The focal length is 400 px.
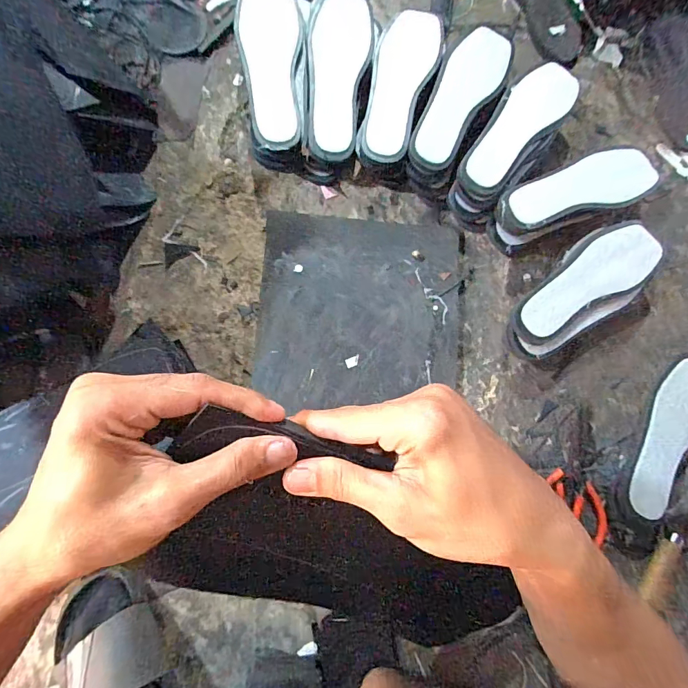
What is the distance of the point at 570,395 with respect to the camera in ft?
1.928

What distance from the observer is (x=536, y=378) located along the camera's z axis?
593 millimetres

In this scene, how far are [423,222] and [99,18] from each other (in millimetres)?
602

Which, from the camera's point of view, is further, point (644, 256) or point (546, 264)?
point (546, 264)

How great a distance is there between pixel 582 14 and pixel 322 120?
55.0cm

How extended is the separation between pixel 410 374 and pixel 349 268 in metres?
0.180

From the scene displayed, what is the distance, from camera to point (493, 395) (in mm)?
582

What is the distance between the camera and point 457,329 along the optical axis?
593mm

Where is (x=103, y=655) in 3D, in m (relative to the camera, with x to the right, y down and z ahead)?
(-0.262, 0.341, 0.437)

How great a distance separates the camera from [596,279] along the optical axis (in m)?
0.560

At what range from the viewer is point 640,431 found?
0.562 m

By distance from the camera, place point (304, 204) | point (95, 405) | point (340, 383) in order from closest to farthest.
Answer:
point (95, 405) → point (340, 383) → point (304, 204)

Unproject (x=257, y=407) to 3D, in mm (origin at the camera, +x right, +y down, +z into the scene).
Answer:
(-44, 32, 202)

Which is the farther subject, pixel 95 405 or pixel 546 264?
pixel 546 264

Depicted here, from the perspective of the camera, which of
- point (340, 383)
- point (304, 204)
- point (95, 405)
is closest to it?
point (95, 405)

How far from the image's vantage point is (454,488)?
182mm

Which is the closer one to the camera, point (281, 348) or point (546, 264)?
point (281, 348)

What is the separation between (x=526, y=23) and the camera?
711mm

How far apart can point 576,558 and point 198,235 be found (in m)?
0.570

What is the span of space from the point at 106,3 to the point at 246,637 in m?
0.952

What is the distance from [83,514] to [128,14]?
80.2 cm

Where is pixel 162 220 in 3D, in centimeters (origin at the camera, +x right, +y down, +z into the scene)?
(-26.0, -17.8, 57.4)

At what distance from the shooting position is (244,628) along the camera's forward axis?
1.627 ft
